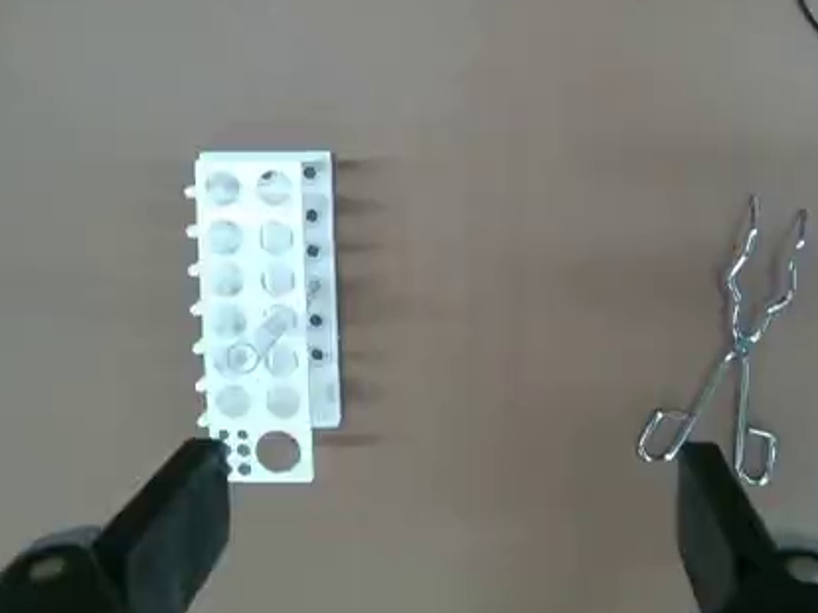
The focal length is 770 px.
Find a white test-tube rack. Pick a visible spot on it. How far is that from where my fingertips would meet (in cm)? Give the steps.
Where the fingertips would meet: pixel (458, 451), depth ≈ 15.6 cm
White test-tube rack: pixel (265, 317), depth ≈ 50.7 cm
Forward = object depth − fingertip depth = 50.7 − 15.6 = 35.1 cm
Right of the fingertips ≈ -14.6 cm
Down from the fingertips ≈ 2.5 cm
Distance = √(forward² + right² + down²) = √(35.1² + (-14.6)² + 2.5²) = 38.1 cm
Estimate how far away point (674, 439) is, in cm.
61.9
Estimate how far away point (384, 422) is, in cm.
61.8
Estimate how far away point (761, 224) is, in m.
0.596
